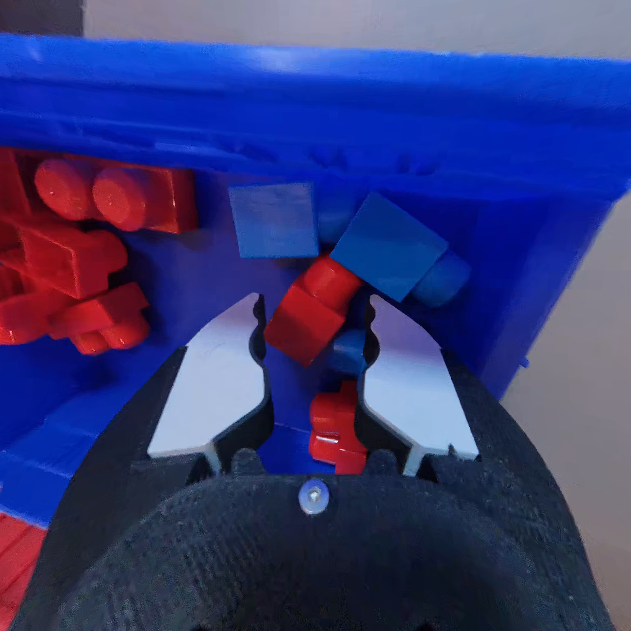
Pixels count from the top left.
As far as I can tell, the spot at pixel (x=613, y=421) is 0.154 m from the camera.
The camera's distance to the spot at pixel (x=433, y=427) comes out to 0.067 m.
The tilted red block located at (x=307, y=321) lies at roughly 0.132 m from the camera.
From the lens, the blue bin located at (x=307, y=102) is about 0.041 m away.
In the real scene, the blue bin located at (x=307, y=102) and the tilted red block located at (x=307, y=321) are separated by 0.097 m, point to point.
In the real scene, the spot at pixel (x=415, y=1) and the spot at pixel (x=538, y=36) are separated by 0.047 m, point to point.
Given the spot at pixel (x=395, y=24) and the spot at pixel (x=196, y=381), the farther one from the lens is the spot at pixel (x=395, y=24).
